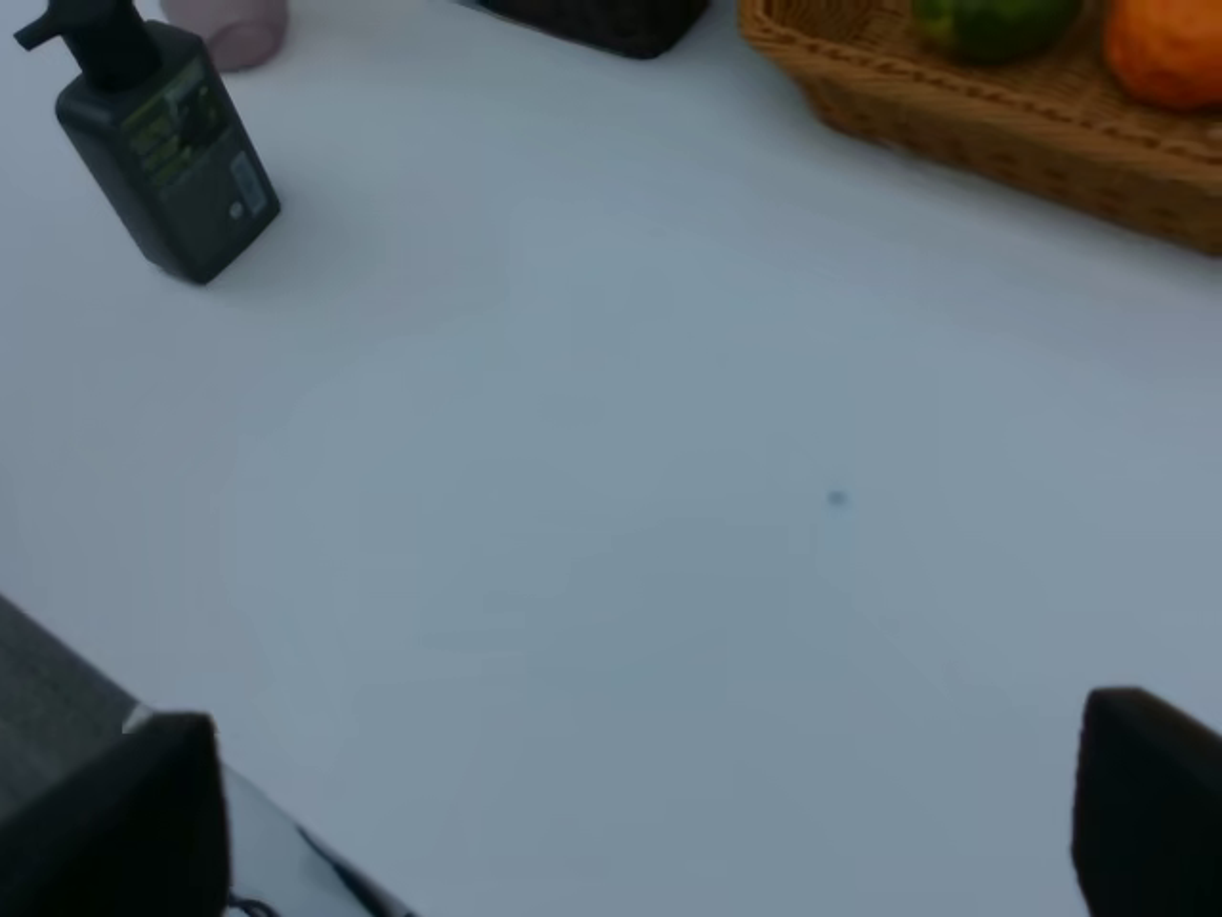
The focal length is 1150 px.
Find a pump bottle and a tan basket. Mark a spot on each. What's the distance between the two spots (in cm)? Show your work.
Pump bottle: at (161, 153), depth ≈ 49.3 cm
Tan basket: at (955, 117), depth ≈ 48.4 cm
Gap across the image ≈ 33.5 cm
Depth gap = 49.3 - 48.4 = 0.9 cm
Total distance = √(gap across the image² + depth gap²) = √(33.5² + 0.9²) = 33.5 cm
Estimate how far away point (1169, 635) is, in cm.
40.6
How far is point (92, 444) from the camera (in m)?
0.506
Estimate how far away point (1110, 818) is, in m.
0.111
